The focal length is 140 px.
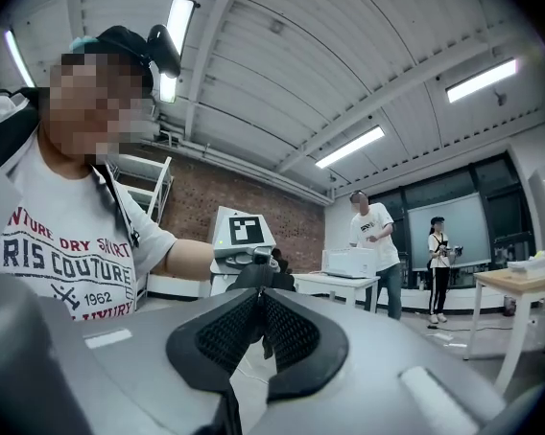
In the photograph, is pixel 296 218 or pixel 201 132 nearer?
pixel 201 132

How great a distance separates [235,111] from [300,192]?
7.716ft

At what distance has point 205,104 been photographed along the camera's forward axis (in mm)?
1759

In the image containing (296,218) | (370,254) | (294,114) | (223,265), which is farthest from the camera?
(296,218)

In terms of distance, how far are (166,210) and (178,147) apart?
3.930 feet

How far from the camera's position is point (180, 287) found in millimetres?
2161

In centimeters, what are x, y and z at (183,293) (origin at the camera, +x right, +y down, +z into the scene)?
(-156.4, 138.4, 216.3)

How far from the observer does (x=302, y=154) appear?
257.6 cm

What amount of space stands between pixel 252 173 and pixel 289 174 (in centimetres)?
102.0

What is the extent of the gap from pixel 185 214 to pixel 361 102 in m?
3.357

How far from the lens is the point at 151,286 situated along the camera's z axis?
1895mm

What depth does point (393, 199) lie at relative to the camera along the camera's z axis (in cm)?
292.1

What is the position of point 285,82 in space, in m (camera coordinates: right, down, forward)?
(0.199, -1.749, 1.474)

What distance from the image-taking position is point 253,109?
1.901m

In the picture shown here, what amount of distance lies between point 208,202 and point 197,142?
1318 mm

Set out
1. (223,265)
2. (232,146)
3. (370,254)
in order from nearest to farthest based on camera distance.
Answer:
1. (223,265)
2. (370,254)
3. (232,146)

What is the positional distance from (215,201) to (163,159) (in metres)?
1.328

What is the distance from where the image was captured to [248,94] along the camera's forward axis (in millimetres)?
1646

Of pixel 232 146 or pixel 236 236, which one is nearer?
pixel 236 236

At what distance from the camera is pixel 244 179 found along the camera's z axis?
3.116m

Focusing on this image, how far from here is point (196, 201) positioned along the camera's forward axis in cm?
252.4

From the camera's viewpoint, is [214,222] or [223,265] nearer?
[223,265]

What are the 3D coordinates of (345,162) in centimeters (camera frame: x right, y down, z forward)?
(160.9, -118.7, 288.5)
